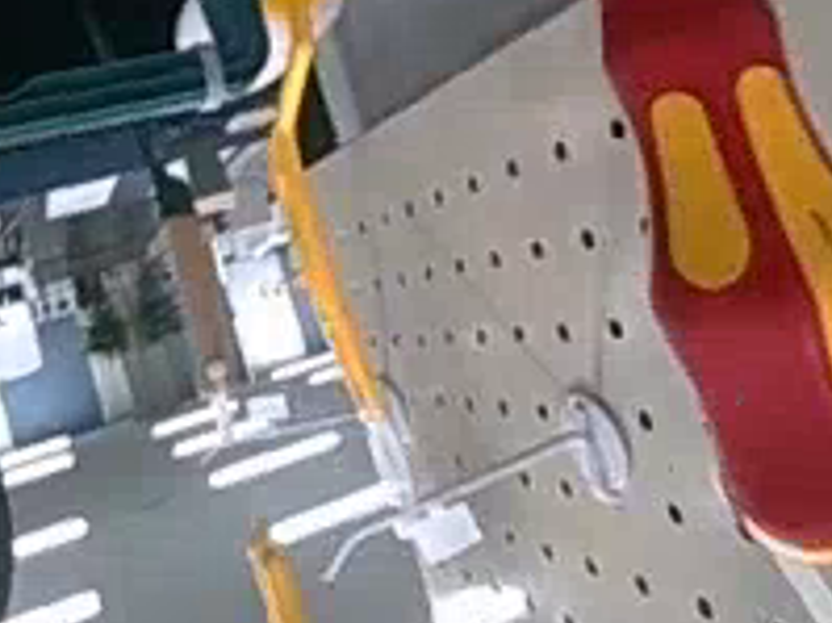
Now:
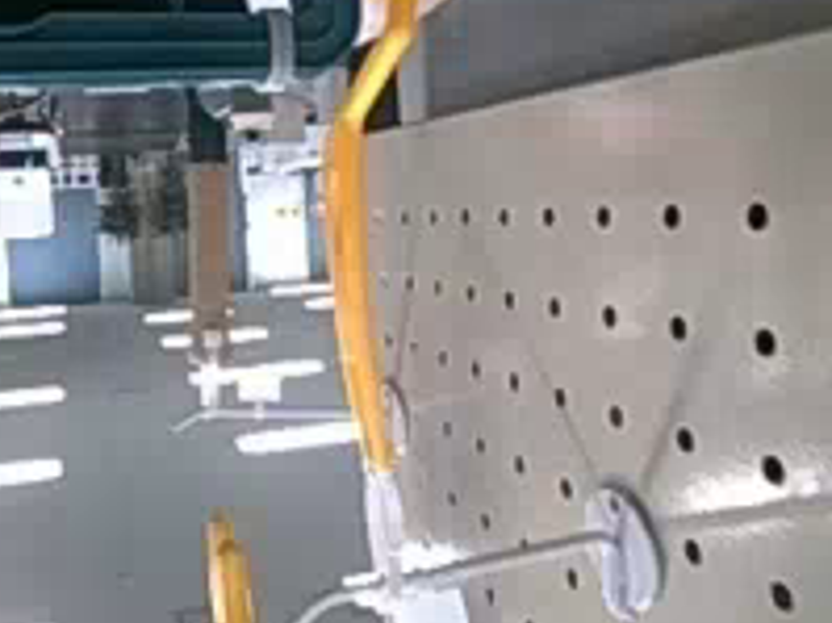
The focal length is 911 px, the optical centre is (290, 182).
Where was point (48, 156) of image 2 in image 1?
[23, 290]
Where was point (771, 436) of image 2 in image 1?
hidden
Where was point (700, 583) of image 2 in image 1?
[656, 445]
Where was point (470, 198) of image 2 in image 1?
[409, 191]
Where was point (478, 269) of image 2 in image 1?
[430, 250]
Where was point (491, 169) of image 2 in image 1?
[419, 160]
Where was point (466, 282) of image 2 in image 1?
[423, 265]
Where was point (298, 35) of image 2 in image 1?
[225, 61]
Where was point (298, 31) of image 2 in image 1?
[224, 58]
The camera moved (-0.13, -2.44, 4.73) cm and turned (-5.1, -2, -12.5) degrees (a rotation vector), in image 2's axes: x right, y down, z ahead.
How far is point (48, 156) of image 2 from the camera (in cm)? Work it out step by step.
Same point in image 1: (23, 290)
Lens distortion: small
With the camera's turn undone = (23, 290) rotated by (5.1, 2, 12.5) degrees = (50, 152)
Parallax in y = 152 - 156 = -4 px, too small to triangulate
Depth by eye: about 663.7 cm
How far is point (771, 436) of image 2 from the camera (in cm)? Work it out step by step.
Same point in image 1: hidden, so can't triangulate
Depth by eye: about 20.5 cm
